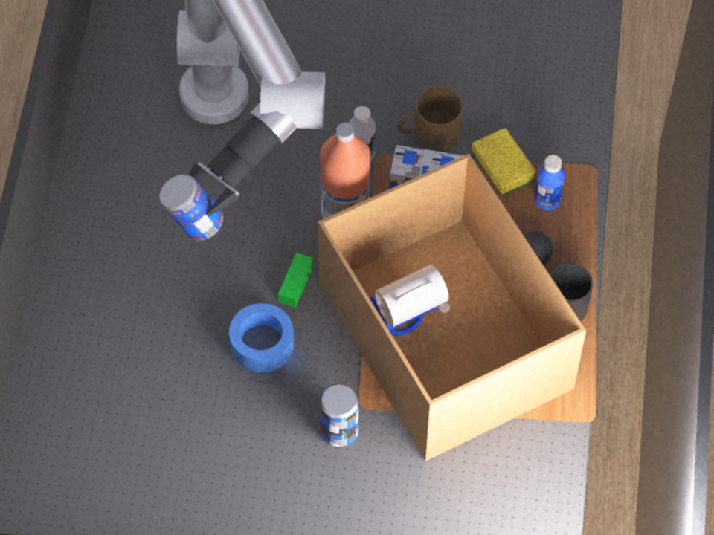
**What's the distance to the bottle at x=343, y=171 from the camera position?
A. 12.6 ft B. 7.4 ft**
A. 12.6 ft

**Say whether the surface at x=616, y=167 sits closer to the lens than the mug at x=436, y=117 does.
A. No B. Yes**
A. No

**What's the distance from my viewpoint to the surface at x=59, y=250?
A. 34.6 ft B. 13.2 ft C. 21.4 ft**
B. 13.2 ft

**What's the range from the camera to the surface at x=540, y=314?
A. 39.4 ft B. 22.4 ft C. 12.7 ft D. 7.2 ft**
C. 12.7 ft

**Camera-to-sponge at x=503, y=161 range?
A. 13.4 ft B. 9.2 ft**
A. 13.4 ft

**Would you say the can at x=190, y=207 sits under 30 ft away from the camera?
A. No B. Yes**
B. Yes

